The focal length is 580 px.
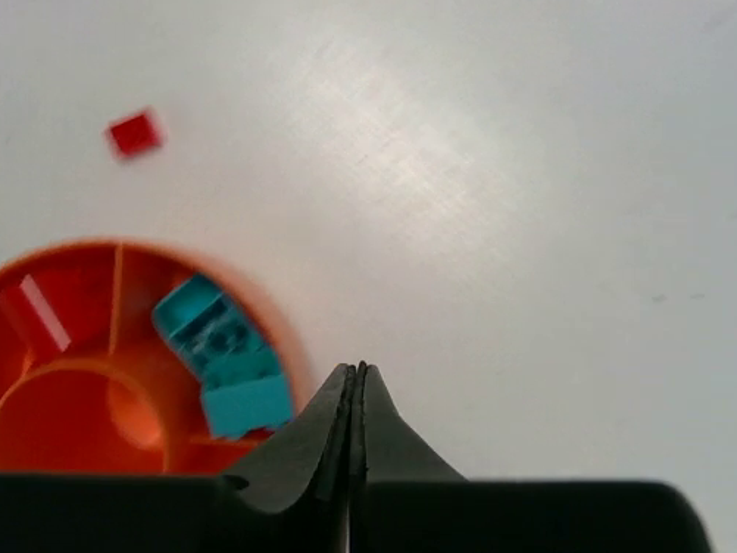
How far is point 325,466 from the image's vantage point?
3.24 inches

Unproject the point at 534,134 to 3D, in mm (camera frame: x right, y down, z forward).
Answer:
(91, -77, 316)

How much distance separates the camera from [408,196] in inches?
12.42

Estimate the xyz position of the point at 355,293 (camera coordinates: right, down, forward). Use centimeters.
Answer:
(-0.7, 1.0, 31.6)

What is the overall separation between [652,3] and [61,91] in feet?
1.052

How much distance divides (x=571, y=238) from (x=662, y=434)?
0.409ft

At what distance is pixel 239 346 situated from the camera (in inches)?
9.75

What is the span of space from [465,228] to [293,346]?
0.114 m

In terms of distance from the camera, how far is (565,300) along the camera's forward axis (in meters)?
0.318

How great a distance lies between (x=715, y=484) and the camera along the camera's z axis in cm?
32.0

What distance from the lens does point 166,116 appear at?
0.312 m

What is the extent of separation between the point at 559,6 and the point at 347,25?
0.115m

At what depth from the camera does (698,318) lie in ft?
1.047

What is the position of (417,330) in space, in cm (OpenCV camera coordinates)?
(2.7, 3.0, 31.6)

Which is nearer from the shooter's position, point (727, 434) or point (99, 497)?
point (99, 497)

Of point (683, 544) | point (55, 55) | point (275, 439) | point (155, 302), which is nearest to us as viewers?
point (683, 544)

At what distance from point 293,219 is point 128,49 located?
124 millimetres

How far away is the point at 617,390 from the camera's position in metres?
0.319

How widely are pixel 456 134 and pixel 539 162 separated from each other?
48 mm

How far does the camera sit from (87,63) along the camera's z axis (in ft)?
1.022

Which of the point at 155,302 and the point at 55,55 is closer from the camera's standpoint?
the point at 155,302

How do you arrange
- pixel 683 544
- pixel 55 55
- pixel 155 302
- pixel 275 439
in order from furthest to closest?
pixel 55 55, pixel 155 302, pixel 275 439, pixel 683 544
